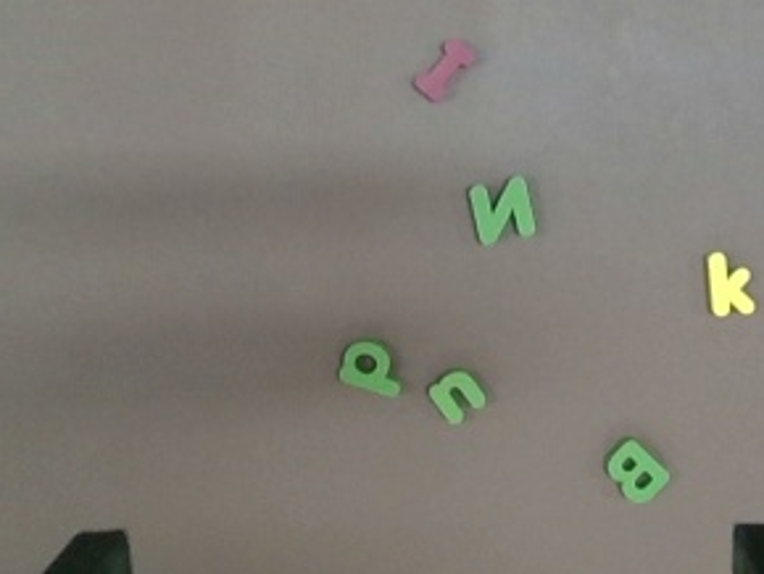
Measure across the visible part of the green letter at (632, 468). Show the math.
Real size ≈ 3.4 cm
Opposite edges: (613, 450), (658, 494)
Size in the image = √((658 - 613)² + (494 - 450)²) = 63 px
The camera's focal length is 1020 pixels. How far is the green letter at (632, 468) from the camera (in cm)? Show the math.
Distance = focal length × real size / size in the image = 1020 × 3.4 / 63 = 55.0 cm
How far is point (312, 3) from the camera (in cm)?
52.5
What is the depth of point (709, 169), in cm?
53.4
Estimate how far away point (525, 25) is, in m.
0.528
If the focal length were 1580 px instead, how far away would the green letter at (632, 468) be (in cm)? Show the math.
Distance = focal length × real size / size in the image = 1580 × 3.4 / 63 = 85.3 cm
